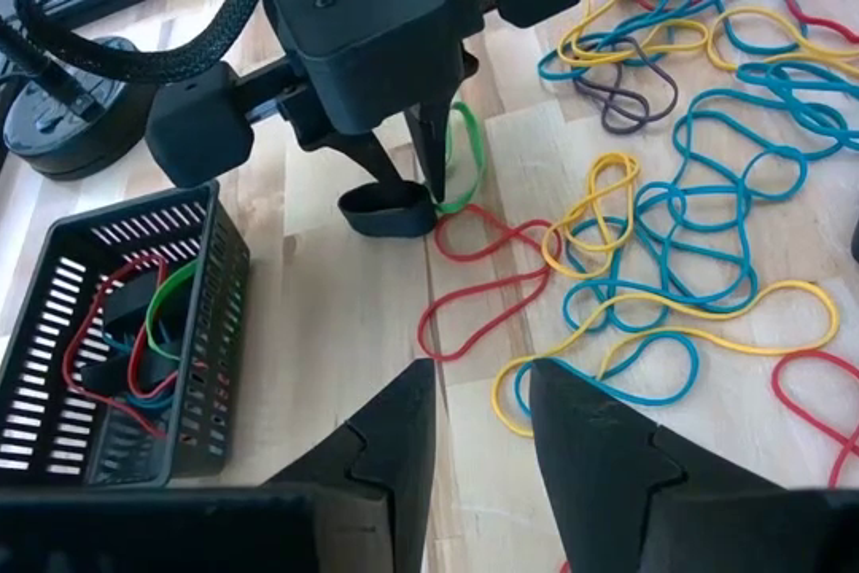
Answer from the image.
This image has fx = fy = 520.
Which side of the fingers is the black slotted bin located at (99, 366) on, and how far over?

Left: 188 millimeters.

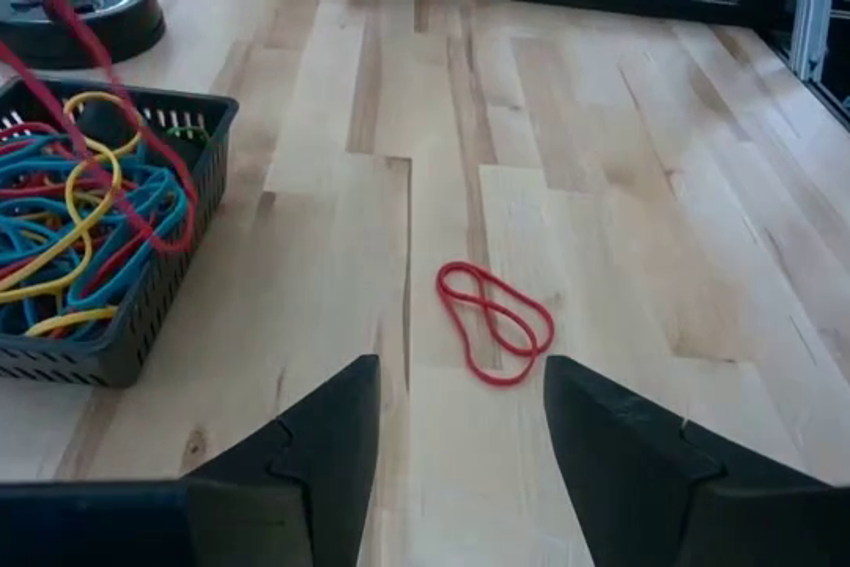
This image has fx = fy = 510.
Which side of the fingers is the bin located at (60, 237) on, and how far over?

Left: 149 millimeters.

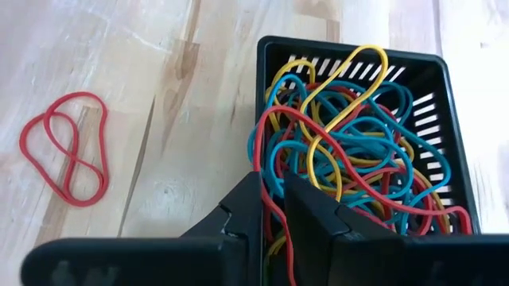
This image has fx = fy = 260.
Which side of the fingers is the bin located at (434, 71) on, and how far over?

Right: 97 millimeters.

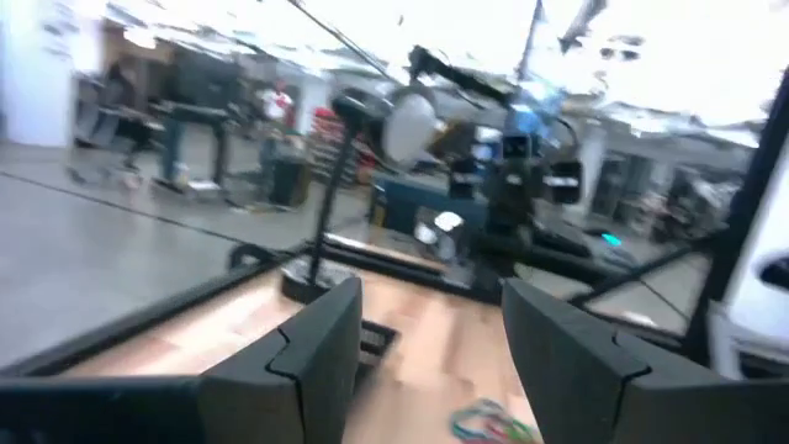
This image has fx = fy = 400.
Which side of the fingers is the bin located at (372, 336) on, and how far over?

Left: 38 millimeters.

